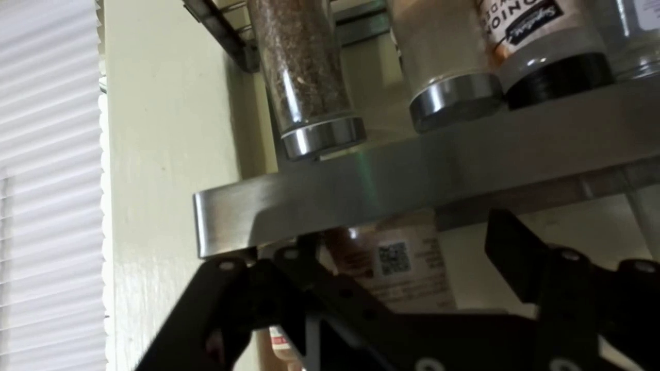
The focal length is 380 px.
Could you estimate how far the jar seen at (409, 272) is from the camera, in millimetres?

132 mm

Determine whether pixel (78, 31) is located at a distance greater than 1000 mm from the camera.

no

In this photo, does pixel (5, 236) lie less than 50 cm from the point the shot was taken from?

yes

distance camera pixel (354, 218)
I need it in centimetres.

12.7 cm

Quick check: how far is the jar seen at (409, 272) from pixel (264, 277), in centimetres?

5.0 cm

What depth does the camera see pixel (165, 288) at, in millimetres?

206 mm

